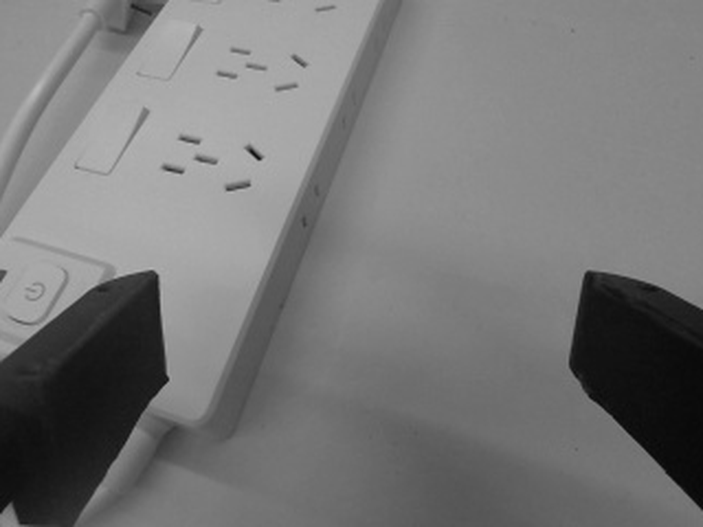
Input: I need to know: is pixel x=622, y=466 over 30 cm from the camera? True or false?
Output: False.
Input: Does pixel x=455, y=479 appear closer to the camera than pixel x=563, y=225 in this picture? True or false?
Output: True.
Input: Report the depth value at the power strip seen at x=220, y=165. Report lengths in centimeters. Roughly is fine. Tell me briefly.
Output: Approximately 15 cm.
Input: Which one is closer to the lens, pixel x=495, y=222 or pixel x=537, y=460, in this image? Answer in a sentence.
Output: The nearer one is pixel x=537, y=460.
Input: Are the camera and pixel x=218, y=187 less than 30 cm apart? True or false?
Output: True.
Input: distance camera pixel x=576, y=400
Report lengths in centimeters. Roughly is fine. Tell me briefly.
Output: Maybe 14 cm.
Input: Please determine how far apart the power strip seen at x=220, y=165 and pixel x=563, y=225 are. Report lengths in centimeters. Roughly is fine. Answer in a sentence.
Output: I get 12 cm.
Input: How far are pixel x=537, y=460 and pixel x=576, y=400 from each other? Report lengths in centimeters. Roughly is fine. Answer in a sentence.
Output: My estimate is 2 cm.
